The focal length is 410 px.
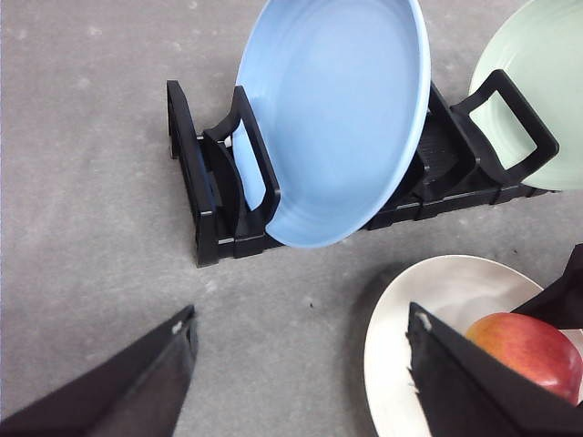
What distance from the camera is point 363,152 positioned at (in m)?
0.279

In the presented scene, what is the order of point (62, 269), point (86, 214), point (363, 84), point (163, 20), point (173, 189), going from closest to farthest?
point (363, 84)
point (62, 269)
point (86, 214)
point (173, 189)
point (163, 20)

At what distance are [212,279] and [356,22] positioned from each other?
21.6cm

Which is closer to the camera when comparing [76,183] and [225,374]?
[225,374]

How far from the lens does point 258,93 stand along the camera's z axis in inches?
14.28

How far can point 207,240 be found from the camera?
29.6 centimetres

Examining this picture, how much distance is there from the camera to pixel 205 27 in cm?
47.2

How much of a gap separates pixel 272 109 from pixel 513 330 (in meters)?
0.252

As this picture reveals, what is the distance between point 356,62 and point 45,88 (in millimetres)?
288

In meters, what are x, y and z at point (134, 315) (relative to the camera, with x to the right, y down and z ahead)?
(-0.121, 0.070, 0.297)

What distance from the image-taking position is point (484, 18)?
616 millimetres

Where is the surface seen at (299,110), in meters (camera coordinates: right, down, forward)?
(-0.003, -0.088, 0.337)

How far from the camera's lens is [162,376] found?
0.097 m

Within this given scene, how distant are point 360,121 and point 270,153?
10.7 cm

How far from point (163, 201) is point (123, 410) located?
0.286 meters

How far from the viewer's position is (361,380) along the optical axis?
0.313 meters

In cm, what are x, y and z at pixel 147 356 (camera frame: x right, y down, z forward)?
(-3.5, 3.1, 9.4)

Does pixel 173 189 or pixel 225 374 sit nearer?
pixel 225 374

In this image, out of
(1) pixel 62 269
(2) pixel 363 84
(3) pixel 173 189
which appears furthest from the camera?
(3) pixel 173 189

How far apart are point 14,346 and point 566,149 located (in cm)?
48.8

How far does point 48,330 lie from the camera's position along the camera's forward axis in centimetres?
28.0

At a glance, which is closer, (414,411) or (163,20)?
(414,411)

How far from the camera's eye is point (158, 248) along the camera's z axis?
12.89 inches
